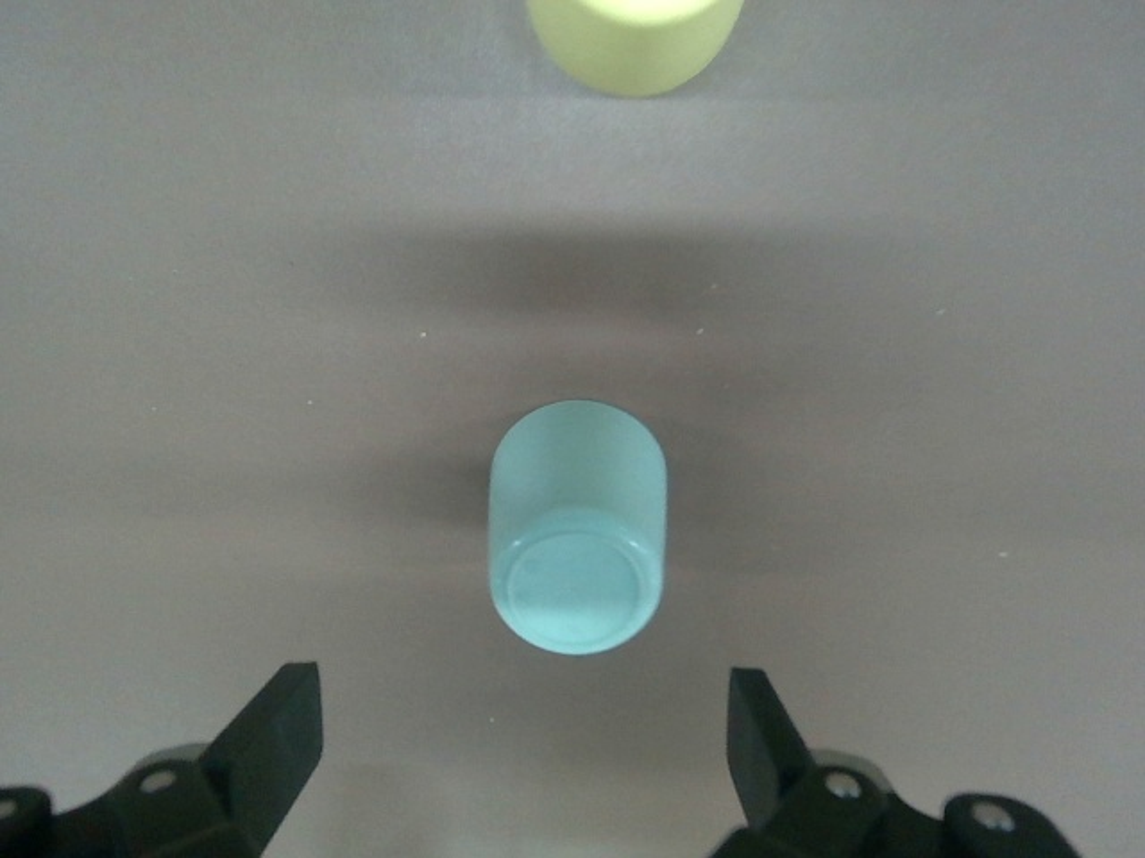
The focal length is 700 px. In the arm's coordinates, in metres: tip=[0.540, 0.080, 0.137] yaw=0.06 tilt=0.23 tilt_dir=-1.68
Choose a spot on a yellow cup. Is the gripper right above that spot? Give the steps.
Yellow cup: at (634, 49)
Going straight down, the gripper lands at: (548, 555)
Error right in the picture ~ 0.026 m
Error up in the picture ~ 0.148 m
Picture right, in the arm's axes = (cos(yaw), sin(yaw)) = (cos(0.06), sin(0.06)) = (0.998, 0.060)
Picture up, in the arm's axes = (-sin(yaw), cos(yaw)) = (-0.060, 0.998)
Move = error right * picture right + error up * picture up = 0.026 * (0.998, 0.060) + 0.148 * (-0.060, 0.998) = (0.017, 0.149) m
New position = tip + move = (0.540, 0.080) + (0.017, 0.149) = (0.557, 0.229) m
Length of the move = sqrt(0.017**2 + 0.149**2) = 0.150 m
Lined up (within 0.02 m)? 0.150 >= 0.02, so no
